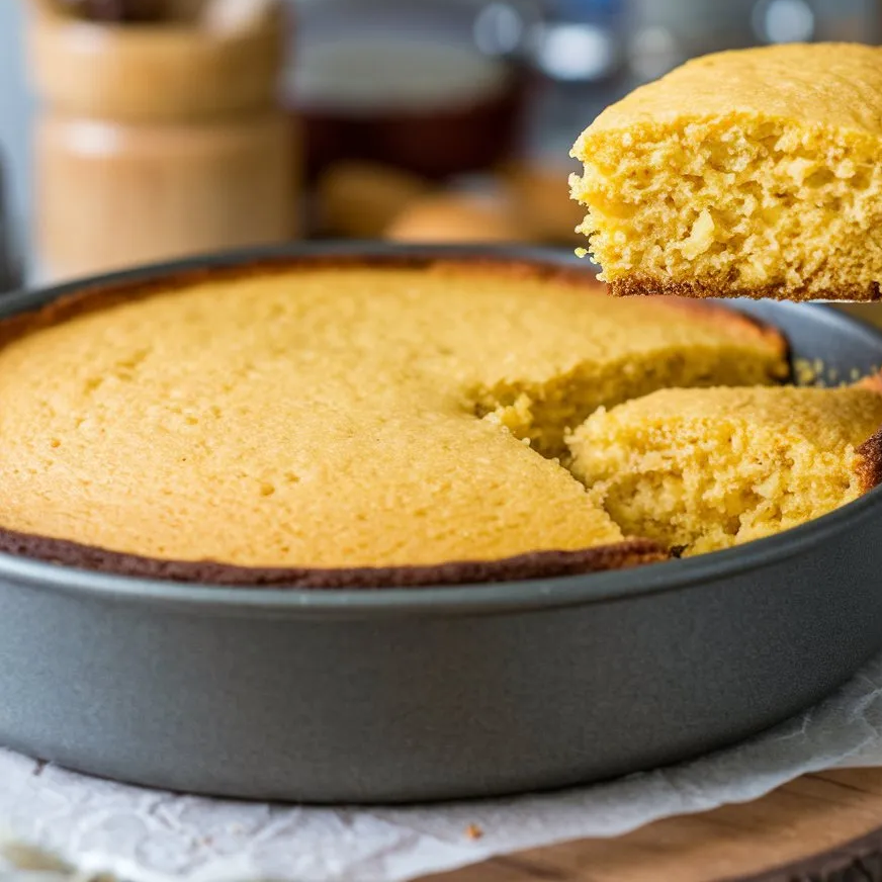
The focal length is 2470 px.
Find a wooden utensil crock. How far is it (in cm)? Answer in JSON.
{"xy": [158, 145], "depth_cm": 113.7}
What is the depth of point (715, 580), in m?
0.673
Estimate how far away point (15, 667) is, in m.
0.688
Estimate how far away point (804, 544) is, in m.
0.687
